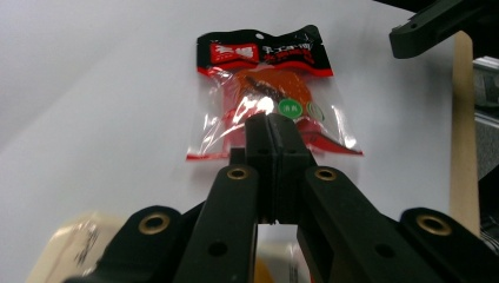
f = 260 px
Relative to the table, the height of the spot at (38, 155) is 0.00 m.
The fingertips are 0.07 m off the table.
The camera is 0.16 m above the table.
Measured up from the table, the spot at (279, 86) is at 0.02 m.
